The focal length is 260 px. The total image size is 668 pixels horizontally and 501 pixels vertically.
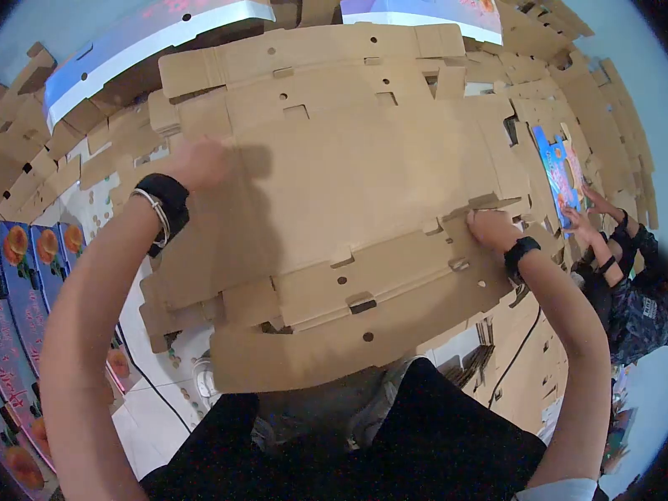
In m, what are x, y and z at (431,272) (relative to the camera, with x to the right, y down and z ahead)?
(0.150, 0.033, 0.373)

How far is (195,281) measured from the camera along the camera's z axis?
36.2 cm

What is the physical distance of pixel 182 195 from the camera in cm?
35.3

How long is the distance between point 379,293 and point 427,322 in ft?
0.265

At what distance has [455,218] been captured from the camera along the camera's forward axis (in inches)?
17.32

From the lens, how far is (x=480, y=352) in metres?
0.572

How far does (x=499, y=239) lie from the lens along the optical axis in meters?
0.371

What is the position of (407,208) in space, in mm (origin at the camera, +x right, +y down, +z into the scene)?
(131, -73, 437)

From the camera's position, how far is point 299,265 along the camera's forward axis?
39.6cm

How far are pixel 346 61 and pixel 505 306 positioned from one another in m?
0.644

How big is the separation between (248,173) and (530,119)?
0.896 m

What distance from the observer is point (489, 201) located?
455mm

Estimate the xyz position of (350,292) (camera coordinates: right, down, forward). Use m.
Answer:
(0.023, 0.060, 0.365)

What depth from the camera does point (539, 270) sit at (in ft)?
0.869

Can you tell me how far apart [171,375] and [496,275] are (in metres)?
0.665

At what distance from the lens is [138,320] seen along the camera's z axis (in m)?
0.412

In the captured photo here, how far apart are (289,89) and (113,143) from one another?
0.447 metres
